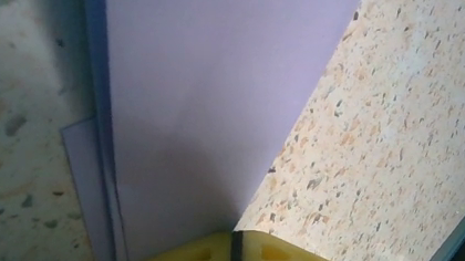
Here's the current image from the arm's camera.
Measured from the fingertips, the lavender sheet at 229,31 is 54 millimetres away.
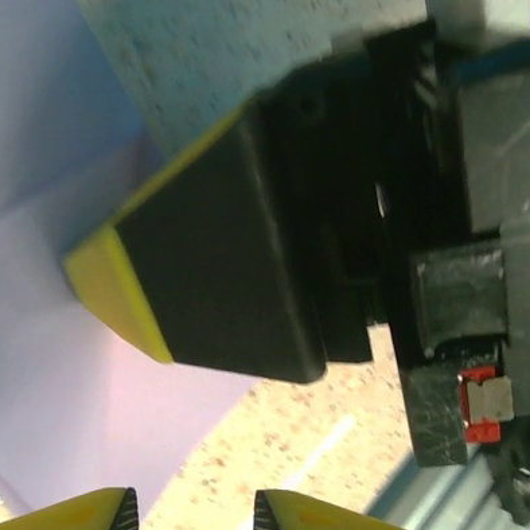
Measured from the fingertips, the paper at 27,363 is 71 millimetres away.
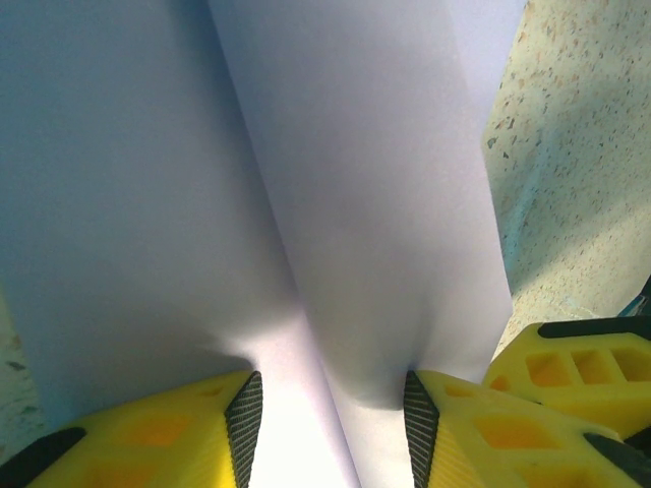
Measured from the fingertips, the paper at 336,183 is 51 millimetres away.
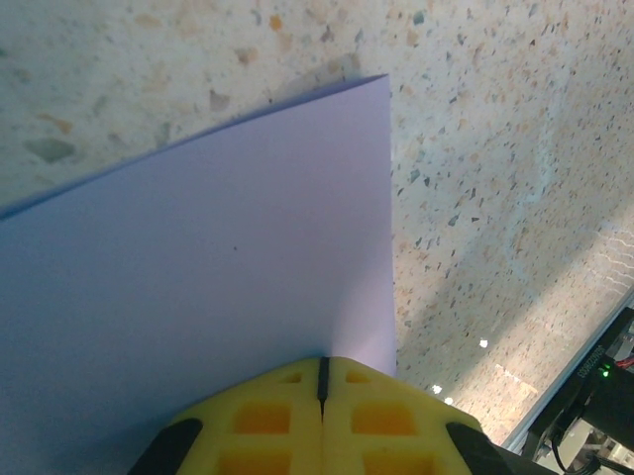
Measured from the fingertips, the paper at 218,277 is 44 millimetres away.
